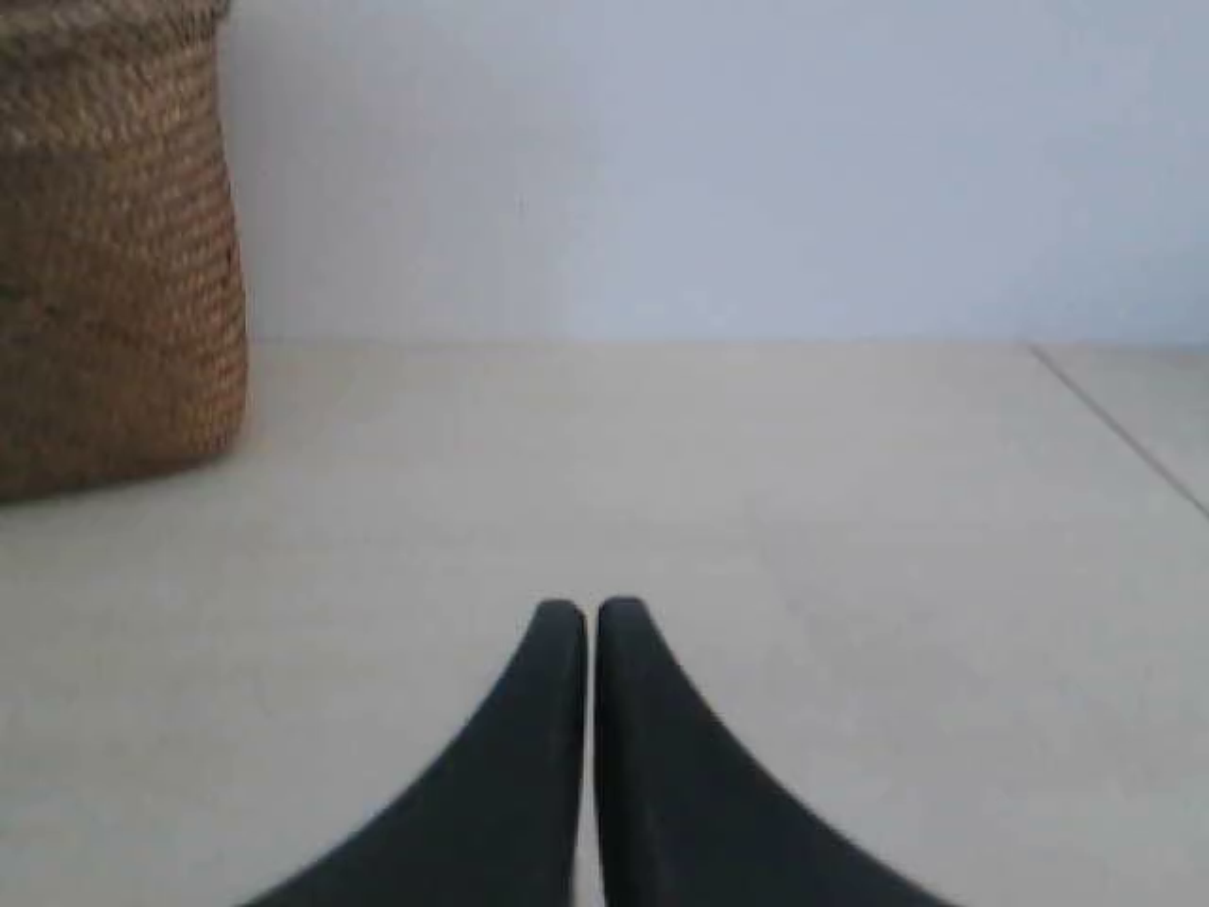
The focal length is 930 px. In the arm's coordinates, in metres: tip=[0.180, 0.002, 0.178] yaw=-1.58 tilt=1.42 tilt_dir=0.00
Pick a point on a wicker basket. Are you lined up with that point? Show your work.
Wicker basket: at (114, 246)
Going straight down, the gripper lands: below the picture
Gap right in the picture ≈ -0.231 m
Gap up in the picture ≈ 0.345 m
Picture right, in the arm's axes = (cos(yaw), sin(yaw)) = (cos(-1.58), sin(-1.58)) = (-0.009, -1.000)
Picture up, in the arm's axes = (-sin(yaw), cos(yaw)) = (1.000, -0.009)
Move = gap right × picture right + gap up × picture up = -0.231 × (-0.009, -1.000) + 0.345 × (1.000, -0.009) = (0.347, 0.228) m
New position = tip + move = (0.180, 0.002) + (0.347, 0.228) = (0.527, 0.230) m
Distance to move = √(0.347² + 0.228²) = 0.415 m
Lined up (within 0.02 m)? 0.415 ≥ 0.02, so no
